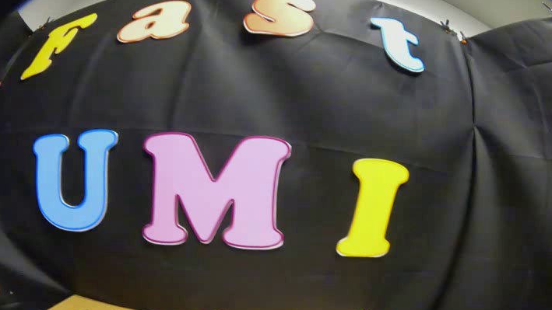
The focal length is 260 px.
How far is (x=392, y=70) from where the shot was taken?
686mm

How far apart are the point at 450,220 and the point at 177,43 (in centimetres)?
107.4

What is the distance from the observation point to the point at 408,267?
648mm

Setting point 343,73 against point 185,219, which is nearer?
point 185,219

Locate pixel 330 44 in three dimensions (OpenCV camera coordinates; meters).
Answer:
(0.153, -0.386, 0.672)

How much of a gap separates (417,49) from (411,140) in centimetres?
40.1

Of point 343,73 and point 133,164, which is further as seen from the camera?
point 343,73

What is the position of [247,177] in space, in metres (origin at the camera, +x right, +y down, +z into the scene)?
(-0.071, 0.062, 0.611)

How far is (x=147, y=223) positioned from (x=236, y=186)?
268 millimetres

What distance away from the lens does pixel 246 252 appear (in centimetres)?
60.2

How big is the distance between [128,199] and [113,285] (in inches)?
13.29

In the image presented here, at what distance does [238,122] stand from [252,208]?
0.250 meters

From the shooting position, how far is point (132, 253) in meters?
0.565

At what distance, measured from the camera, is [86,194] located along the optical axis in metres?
0.545

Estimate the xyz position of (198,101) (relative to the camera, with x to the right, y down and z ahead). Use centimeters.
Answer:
(-20.0, -16.7, 62.2)

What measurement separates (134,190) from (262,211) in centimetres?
35.2

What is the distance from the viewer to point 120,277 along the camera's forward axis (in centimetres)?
56.1

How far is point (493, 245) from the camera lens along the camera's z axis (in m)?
0.523

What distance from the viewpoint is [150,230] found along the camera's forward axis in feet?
1.865

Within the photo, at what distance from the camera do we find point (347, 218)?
0.639 m
